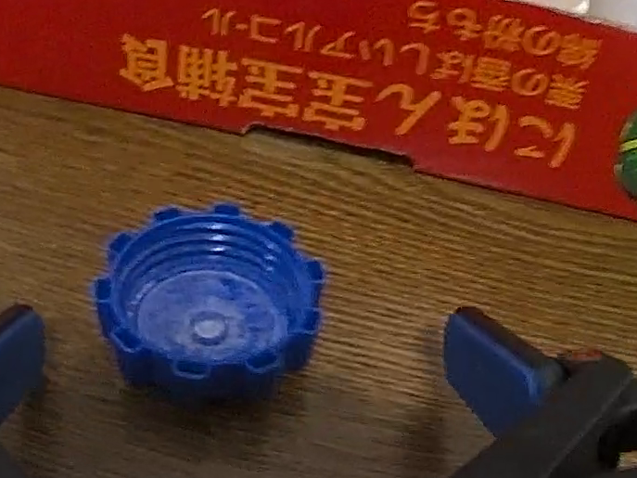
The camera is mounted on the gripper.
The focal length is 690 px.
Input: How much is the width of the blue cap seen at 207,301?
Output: roughly 50 millimetres
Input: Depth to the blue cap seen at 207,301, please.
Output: roughly 161 millimetres
